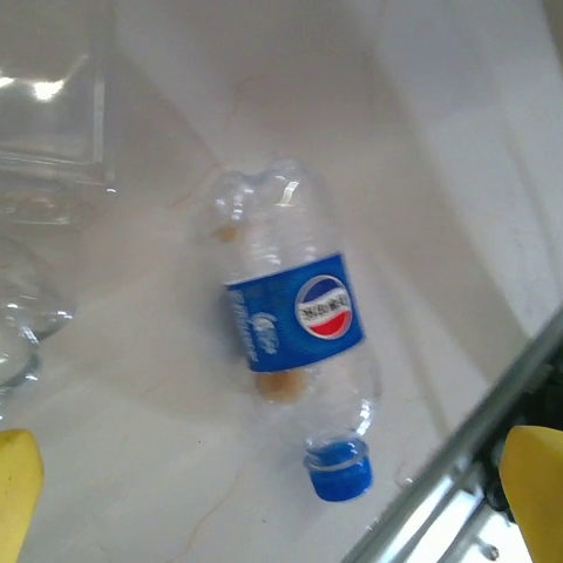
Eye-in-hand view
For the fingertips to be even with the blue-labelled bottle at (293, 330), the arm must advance 3.7 in.
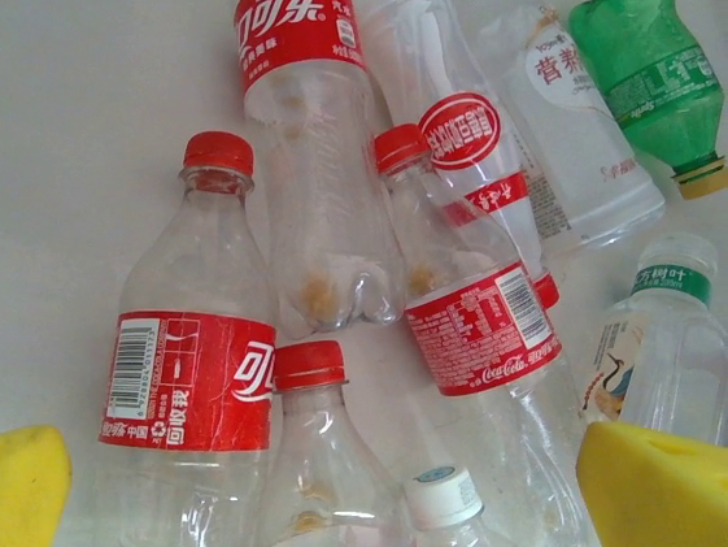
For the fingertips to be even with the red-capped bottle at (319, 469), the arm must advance 2.9 in.
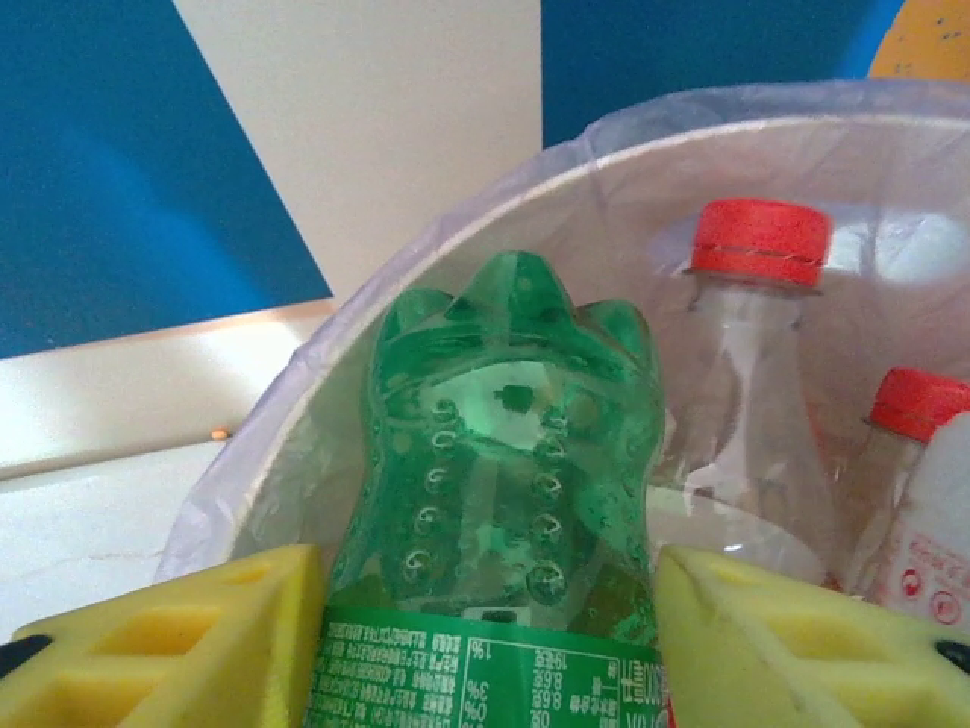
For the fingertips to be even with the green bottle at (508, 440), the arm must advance 0.5 in.
